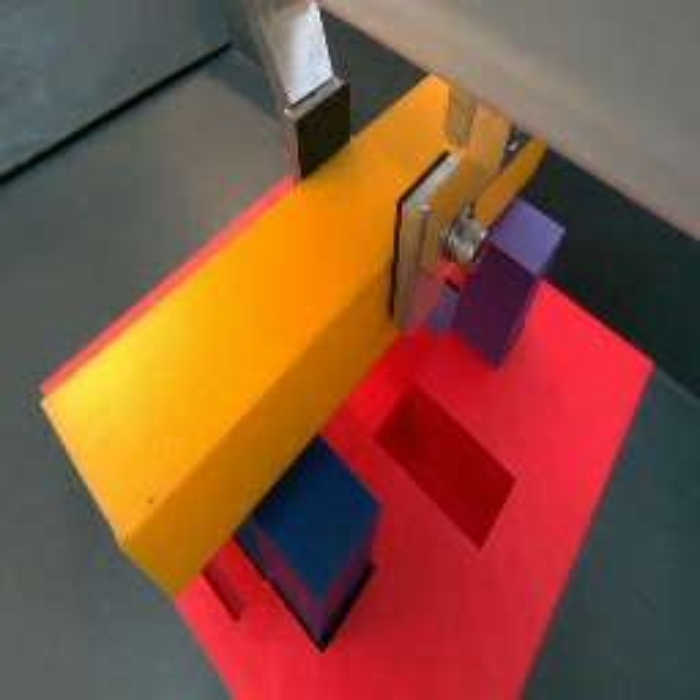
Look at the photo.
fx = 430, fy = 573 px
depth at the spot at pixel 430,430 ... 233 mm
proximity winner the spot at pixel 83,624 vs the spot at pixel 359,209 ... The spot at pixel 359,209
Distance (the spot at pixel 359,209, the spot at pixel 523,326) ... 148 mm
